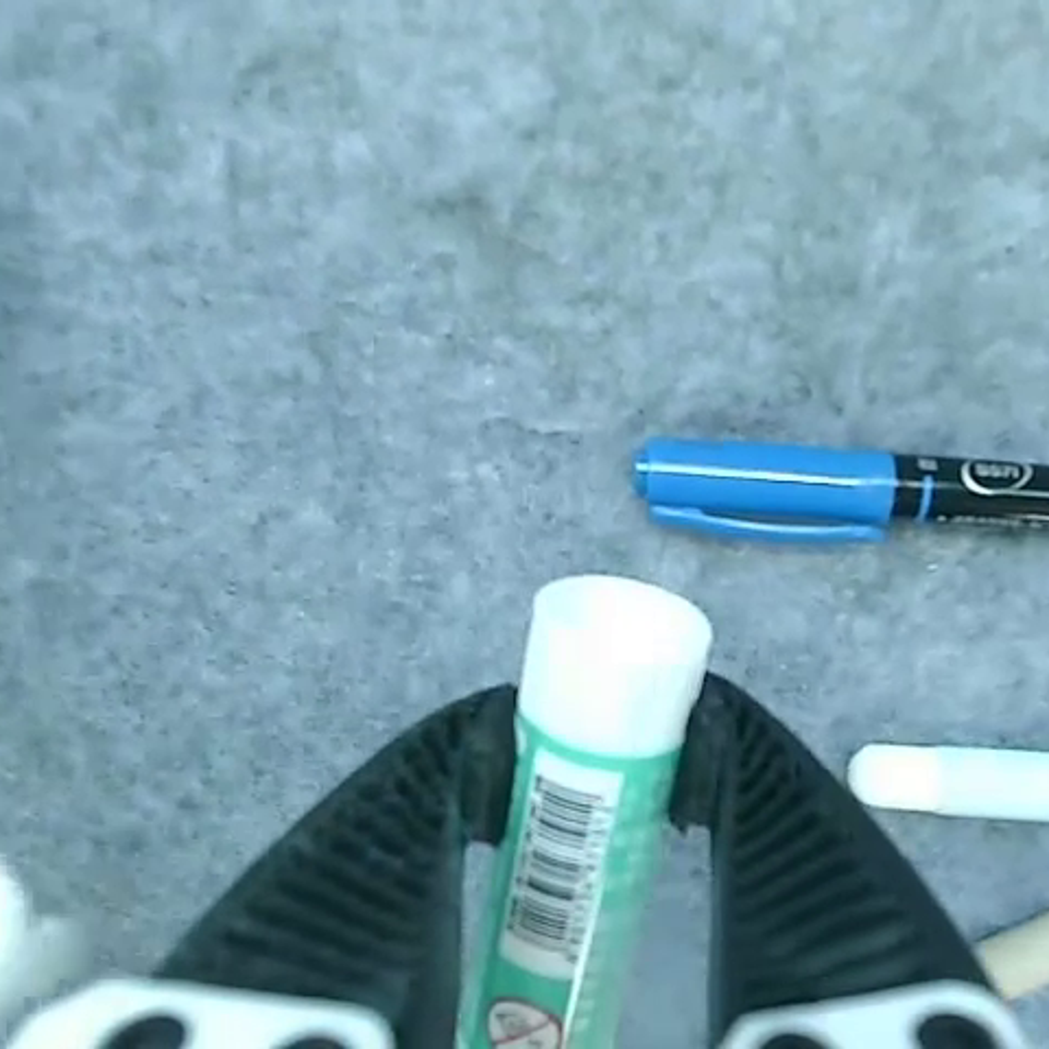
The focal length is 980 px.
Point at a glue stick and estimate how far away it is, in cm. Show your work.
Pixel: (613, 639)
Edges: (511, 807), (661, 837)
Apparent size = sqrt((661 - 511)^2 + (837 - 807)^2) = 153 px
Physical size: about 1.9 cm
Distance from the camera = focal length * physical size / apparent size = 980 * 1.9 / 153 = 12.2 cm
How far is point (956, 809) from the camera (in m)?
0.170
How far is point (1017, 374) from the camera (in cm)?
15.2
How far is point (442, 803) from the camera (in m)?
0.104
